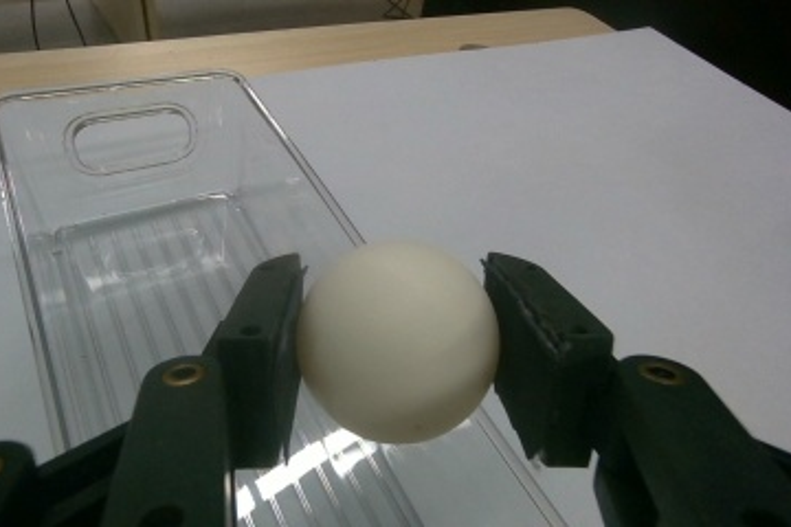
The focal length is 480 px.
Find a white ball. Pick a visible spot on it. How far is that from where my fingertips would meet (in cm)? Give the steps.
Where the fingertips would meet: pixel (387, 295), depth ≈ 11.4 cm
White ball: pixel (396, 341), depth ≈ 6.9 cm
Ahead = object depth - fingertip depth = 6.9 - 11.4 = -4.5 cm
Right of the fingertips ≈ -0.2 cm
Down from the fingertips ≈ 0.4 cm
Distance = √(ahead² + right² + down²) = √((-4.5)² + (-0.2)² + 0.4²) = 4.5 cm
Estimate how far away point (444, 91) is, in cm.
38.6
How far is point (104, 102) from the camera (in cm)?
19.7
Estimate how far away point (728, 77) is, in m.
0.513
